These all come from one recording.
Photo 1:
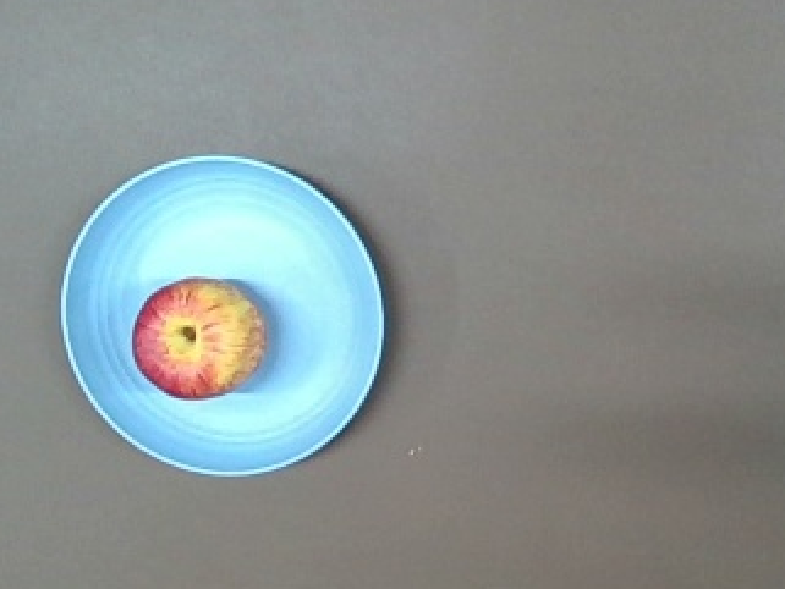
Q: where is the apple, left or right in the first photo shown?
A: left
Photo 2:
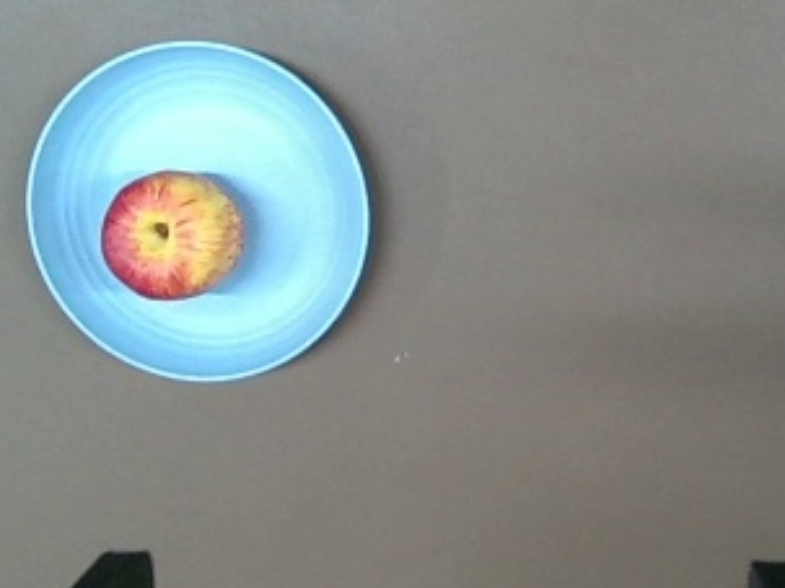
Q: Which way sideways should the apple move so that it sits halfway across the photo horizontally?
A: right
